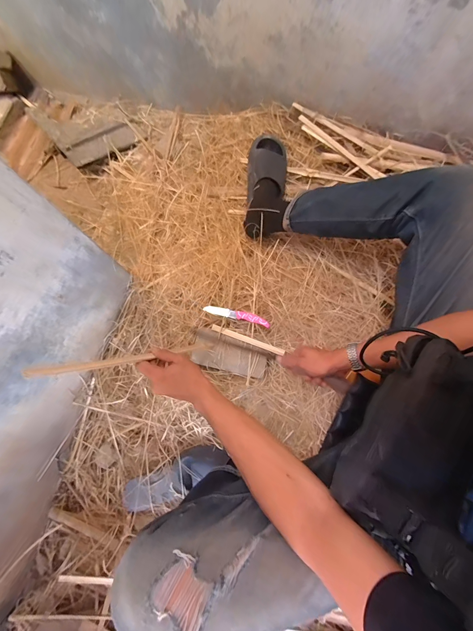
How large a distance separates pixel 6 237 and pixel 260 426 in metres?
0.52

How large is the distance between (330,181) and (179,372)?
73.7cm

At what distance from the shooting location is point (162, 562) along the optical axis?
0.953 feet

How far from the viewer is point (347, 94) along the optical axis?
836 mm

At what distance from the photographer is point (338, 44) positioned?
2.353 feet

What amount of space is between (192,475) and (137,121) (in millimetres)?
1240

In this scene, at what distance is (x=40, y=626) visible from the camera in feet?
2.17

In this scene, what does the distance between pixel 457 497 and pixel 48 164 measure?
145.2cm

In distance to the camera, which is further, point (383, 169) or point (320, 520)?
point (383, 169)

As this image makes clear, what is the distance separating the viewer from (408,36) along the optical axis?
0.66 m

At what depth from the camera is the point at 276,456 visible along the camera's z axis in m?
0.38

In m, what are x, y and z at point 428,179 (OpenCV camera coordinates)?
(0.354, -0.250, 0.508)

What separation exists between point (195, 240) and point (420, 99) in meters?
0.78

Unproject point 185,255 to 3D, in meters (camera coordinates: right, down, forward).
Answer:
(-0.161, -0.190, 0.878)

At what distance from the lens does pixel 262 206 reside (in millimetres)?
765

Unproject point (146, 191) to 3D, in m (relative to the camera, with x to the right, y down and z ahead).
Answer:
(-0.310, -0.428, 0.957)

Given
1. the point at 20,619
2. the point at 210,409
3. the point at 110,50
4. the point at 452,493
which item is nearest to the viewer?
the point at 452,493

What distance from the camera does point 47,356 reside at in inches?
24.08

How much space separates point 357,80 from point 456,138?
35.4cm

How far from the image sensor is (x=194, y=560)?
298 mm

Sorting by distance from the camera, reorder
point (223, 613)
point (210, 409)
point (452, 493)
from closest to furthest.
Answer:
1. point (223, 613)
2. point (452, 493)
3. point (210, 409)

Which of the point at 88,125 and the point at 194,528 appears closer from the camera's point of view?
the point at 194,528

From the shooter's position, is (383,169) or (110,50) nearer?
(383,169)
